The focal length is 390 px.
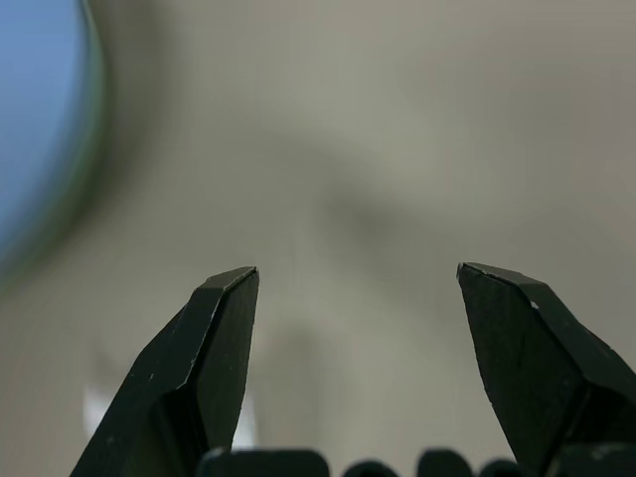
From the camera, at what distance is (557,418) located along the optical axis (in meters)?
0.065

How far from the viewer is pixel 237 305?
0.267 ft

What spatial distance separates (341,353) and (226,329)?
7.5cm

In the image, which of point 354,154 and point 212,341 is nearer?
point 212,341

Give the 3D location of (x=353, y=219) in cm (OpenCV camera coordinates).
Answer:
(1.5, -0.8, 14.9)

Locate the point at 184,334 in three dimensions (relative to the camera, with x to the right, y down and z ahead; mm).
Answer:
(-22, 16, 67)

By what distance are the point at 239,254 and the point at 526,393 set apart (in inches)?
4.07

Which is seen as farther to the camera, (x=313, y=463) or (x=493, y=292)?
(x=493, y=292)

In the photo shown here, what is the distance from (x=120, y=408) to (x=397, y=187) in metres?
0.121

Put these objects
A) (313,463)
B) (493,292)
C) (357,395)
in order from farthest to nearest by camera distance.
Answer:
(357,395) → (493,292) → (313,463)

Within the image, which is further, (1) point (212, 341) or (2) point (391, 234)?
(2) point (391, 234)

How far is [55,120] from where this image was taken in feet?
0.472

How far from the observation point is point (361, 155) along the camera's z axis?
0.154 m

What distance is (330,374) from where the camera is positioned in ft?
0.455

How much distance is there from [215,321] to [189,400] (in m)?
0.014

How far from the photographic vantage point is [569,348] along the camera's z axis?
6.4 centimetres

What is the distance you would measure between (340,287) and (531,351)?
80 millimetres

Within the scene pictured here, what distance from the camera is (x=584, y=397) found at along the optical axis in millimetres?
61

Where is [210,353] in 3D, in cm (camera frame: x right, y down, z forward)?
(-1.7, 1.9, 6.6)

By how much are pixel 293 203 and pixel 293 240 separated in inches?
0.59

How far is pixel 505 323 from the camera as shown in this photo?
7.9 cm

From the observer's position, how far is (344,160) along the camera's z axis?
15.4 centimetres

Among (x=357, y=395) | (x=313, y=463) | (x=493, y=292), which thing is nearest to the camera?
(x=313, y=463)
